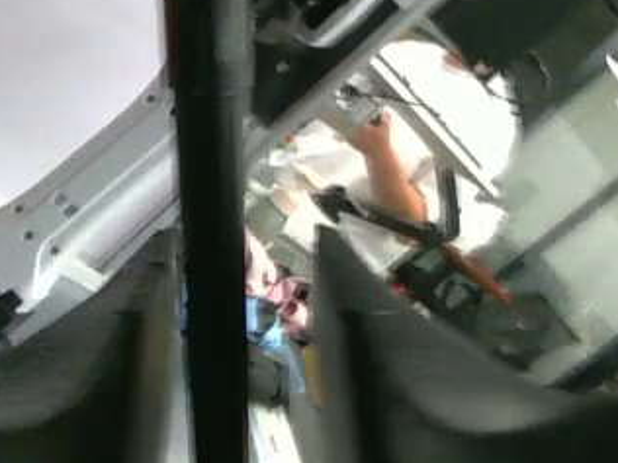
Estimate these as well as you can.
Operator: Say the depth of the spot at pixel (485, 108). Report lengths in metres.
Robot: 1.094 m
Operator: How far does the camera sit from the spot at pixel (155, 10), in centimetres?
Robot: 73.2 cm
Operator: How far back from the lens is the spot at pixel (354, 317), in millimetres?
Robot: 100 mm
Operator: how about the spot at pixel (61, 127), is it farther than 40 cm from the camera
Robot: yes
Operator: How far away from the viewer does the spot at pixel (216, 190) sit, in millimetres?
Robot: 94 mm
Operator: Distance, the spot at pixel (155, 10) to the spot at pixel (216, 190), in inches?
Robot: 27.1 in
